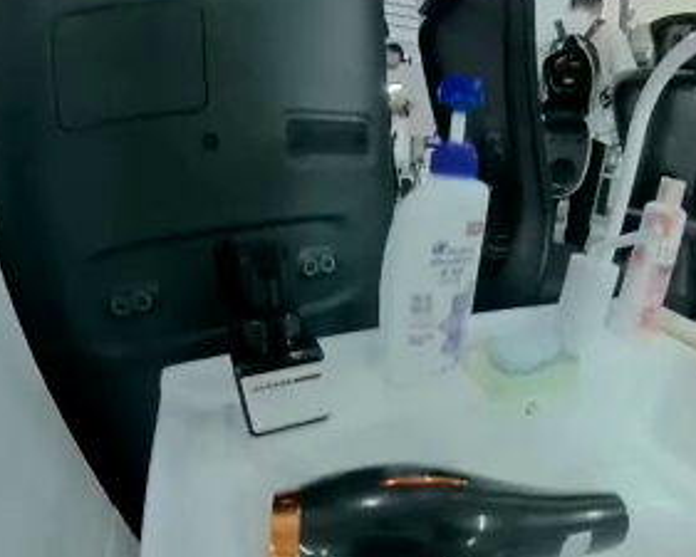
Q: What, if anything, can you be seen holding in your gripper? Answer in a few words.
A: Nothing that can be seen.
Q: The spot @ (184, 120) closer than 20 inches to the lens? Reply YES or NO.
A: YES.
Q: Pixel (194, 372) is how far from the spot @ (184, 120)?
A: 10.6 inches.
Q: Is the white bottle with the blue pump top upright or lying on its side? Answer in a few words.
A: It is upright.
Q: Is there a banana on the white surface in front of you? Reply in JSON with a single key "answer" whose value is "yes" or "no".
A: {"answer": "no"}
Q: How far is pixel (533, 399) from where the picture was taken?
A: 12.7 inches.
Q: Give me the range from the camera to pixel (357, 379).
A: 13.3 inches.
